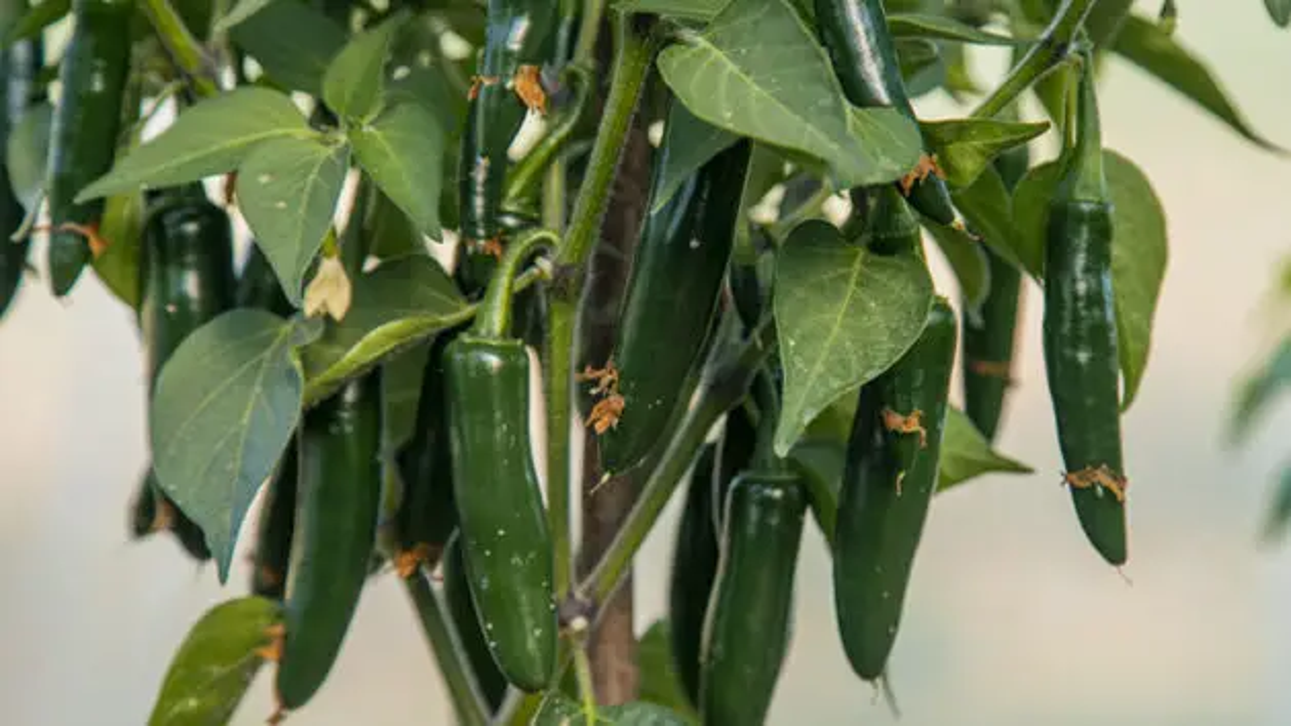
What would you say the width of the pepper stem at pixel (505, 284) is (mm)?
roughly 6 millimetres
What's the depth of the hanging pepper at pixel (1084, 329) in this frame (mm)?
roughly 581 millimetres
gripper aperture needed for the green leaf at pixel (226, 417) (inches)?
roughly 1.4 inches
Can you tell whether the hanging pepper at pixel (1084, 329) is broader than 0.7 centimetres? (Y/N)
Y
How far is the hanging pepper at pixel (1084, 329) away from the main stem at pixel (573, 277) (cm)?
roughly 12.6 centimetres
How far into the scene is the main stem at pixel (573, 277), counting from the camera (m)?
roughly 0.586 metres
